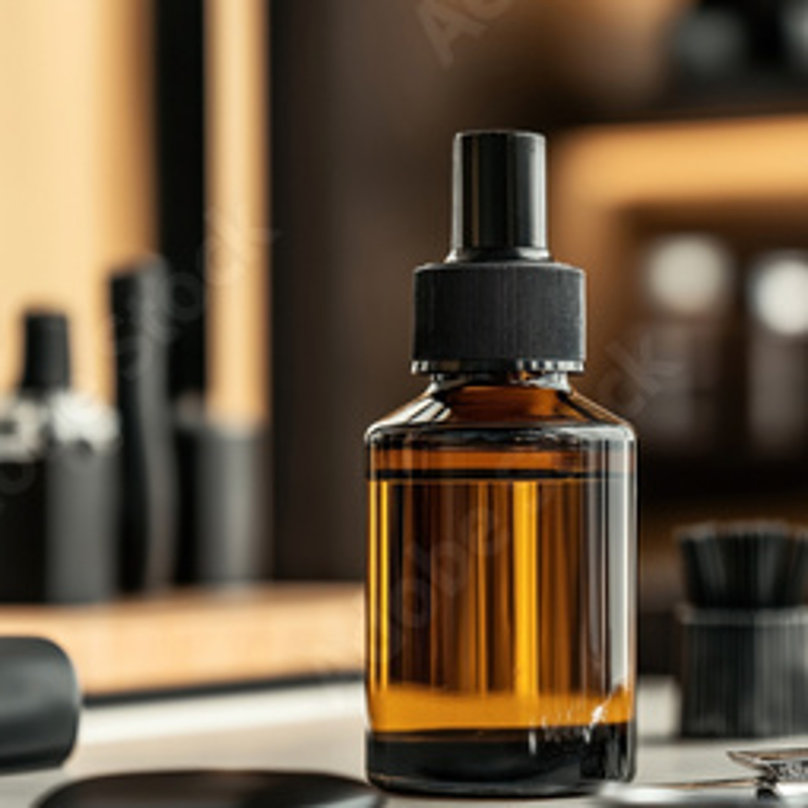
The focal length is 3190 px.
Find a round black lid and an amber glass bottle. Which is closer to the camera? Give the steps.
Round black lid: at (204, 806), depth: about 45.6 cm
Amber glass bottle: at (499, 521), depth: about 50.2 cm
Comparison: 45.6 < 50.2
Answer: round black lid
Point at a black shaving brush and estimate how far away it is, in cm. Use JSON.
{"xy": [749, 628], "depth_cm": 60.3}
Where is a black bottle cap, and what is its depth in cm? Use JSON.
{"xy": [499, 270], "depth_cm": 50.8}
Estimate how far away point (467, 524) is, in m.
0.501
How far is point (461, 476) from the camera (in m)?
0.502
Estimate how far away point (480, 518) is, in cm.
50.2
